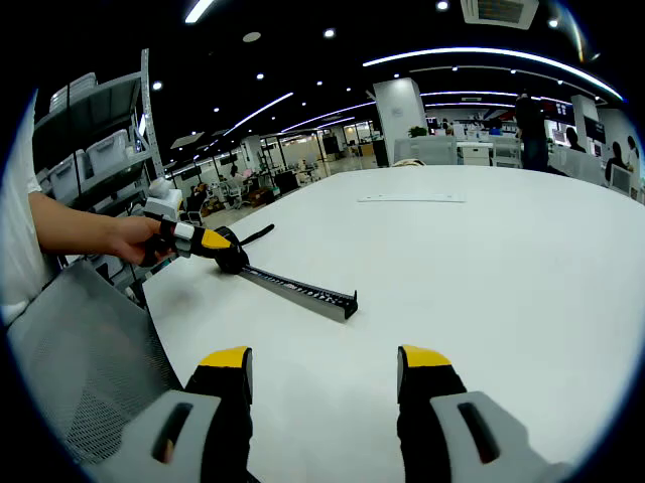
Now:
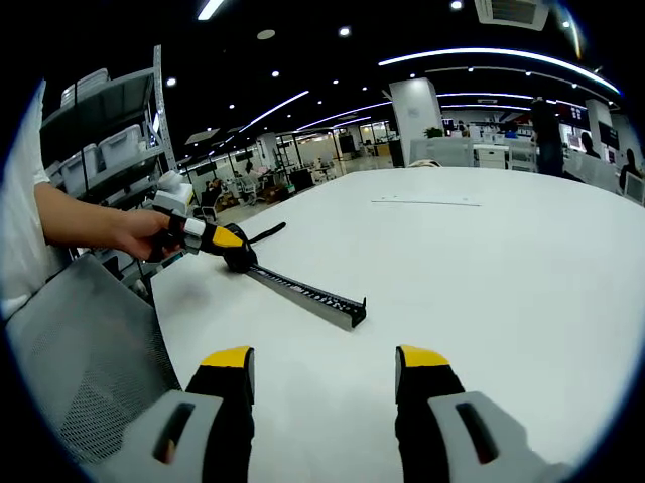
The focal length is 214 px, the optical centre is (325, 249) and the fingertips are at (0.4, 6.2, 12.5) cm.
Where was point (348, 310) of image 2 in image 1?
[341, 303]
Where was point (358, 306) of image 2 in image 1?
[349, 299]
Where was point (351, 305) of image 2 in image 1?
[343, 298]
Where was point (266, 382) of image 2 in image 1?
[264, 381]
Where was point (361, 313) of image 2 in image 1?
[353, 305]
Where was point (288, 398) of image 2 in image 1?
[287, 397]
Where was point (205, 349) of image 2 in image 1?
[202, 350]
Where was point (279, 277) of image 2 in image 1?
[272, 276]
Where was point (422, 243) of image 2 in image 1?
[409, 239]
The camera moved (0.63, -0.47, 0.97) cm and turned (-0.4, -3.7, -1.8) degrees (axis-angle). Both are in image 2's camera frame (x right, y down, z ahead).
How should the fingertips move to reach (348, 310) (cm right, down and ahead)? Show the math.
In image 1: (341, 303)
Lens distortion: small
Corrected for the turn = (341, 303) rotated by (0.4, 3.7, 1.8) degrees = (353, 302)
Shift in y = 302 - 310 = -8 px, too small to triangulate
Estimated depth ≈ 20.8 cm
Right of the camera = (x - centre x) · depth / focal length = (348 - 325) · 20.8 / 214 = 2.2 cm
Down from the camera = (y - centre y) · depth / focal length = (310 - 249) · 20.8 / 214 = 5.9 cm
Offset = (right, down, depth) - fingertips = (2.2, 5.9, 20.8) - (0.4, 6.2, 12.5) = (1.8, -0.3, 8.3) cm
Would closing now pinch that exact spot? no
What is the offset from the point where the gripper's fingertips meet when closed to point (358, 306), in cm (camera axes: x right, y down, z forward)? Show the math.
In image 1: (349, 299)
Lens distortion: small
Corrected for the turn = (349, 299) rotated by (0.4, 3.7, 1.8) degrees = (361, 299)
Shift in y = 299 - 306 = -7 px, too small to triangulate
Estimated depth ≈ 20.9 cm
Right of the camera ≈ 3.3 cm
Down from the camera ≈ 5.7 cm
Offset = (right, down, depth) - fingertips = (3.3, 5.7, 20.9) - (0.4, 6.2, 12.5) = (2.9, -0.5, 8.4) cm
Would closing now pinch that exact spot? no
